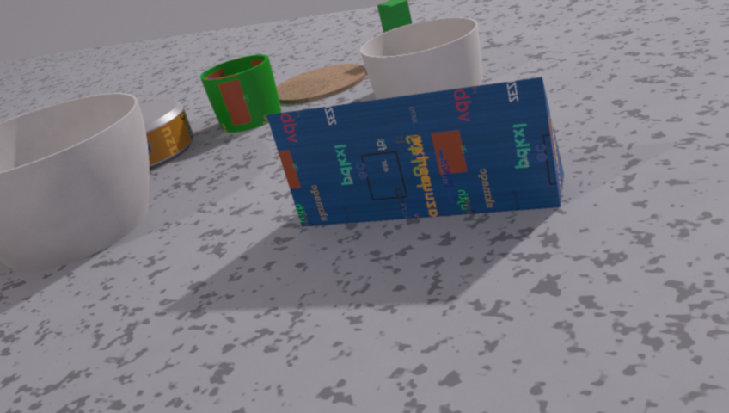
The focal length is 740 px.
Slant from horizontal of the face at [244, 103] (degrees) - 86 degrees
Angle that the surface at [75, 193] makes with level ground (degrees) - 77 degrees
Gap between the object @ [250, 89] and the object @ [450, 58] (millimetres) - 80 mm
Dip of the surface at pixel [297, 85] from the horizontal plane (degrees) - 0 degrees
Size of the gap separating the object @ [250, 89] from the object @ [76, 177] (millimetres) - 92 mm
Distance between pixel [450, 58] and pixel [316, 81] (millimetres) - 173 mm
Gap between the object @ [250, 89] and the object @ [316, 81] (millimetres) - 9 mm
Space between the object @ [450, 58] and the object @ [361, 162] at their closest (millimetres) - 135 mm
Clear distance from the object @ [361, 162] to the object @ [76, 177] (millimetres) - 108 mm
